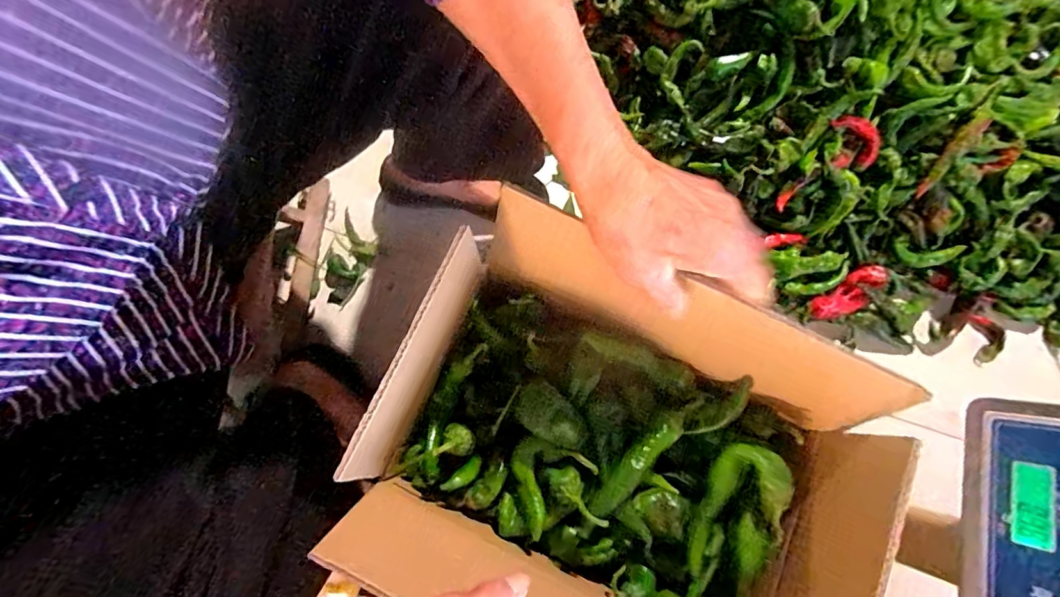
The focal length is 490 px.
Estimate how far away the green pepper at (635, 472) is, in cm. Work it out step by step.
Opposite edges: (677, 416), (593, 514)
Real span: about 9.2 cm
Apparent span = sqrt((677 - 593)^2 + (514 - 416)^2) = 129 px
Distance from the camera = focal length * real span / apparent span = 490 * 9.2 / 129 = 34.9 cm
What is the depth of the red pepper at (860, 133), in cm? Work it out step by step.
Opposite edges: (842, 115), (871, 165)
Real span: about 7.1 cm
Apparent span = sqrt((871 - 842)^2 + (165 - 115)^2) = 58 px
Distance from the camera = focal length * real span / apparent span = 490 * 7.1 / 58 = 60.0 cm
